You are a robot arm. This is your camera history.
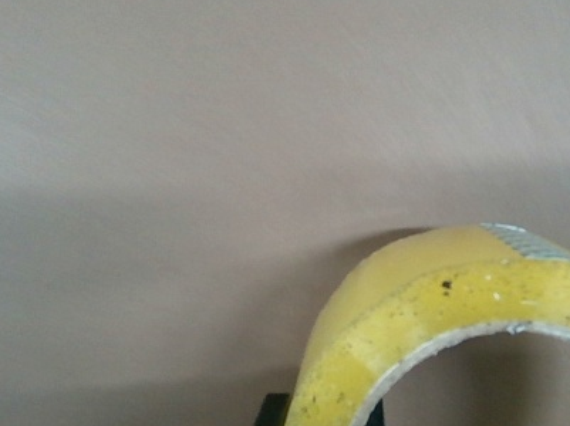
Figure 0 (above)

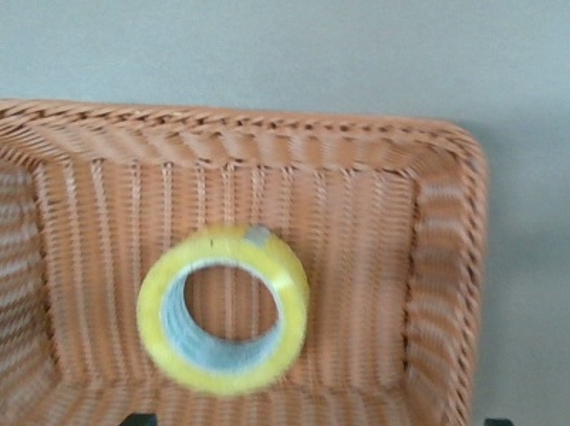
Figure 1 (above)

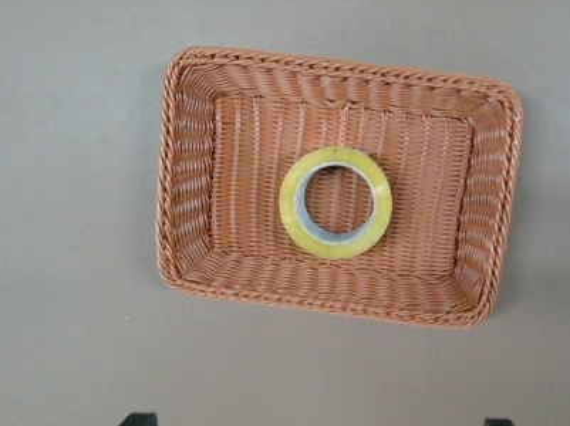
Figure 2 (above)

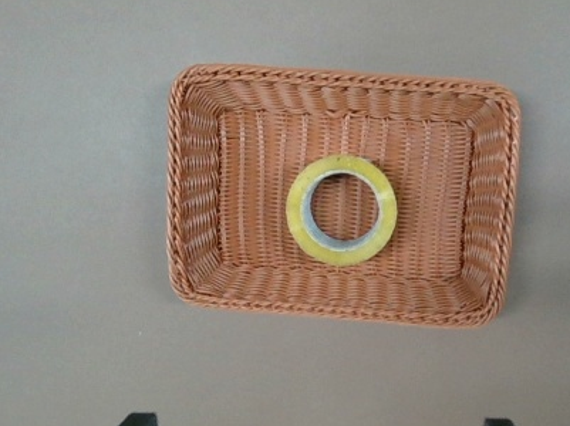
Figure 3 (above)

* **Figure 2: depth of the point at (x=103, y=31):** 61.7 cm.
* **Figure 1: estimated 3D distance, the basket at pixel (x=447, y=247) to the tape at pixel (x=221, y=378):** 17.8 cm.
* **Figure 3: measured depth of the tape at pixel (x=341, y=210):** 60.5 cm.
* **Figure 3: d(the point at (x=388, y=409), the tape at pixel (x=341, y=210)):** 23.7 cm.
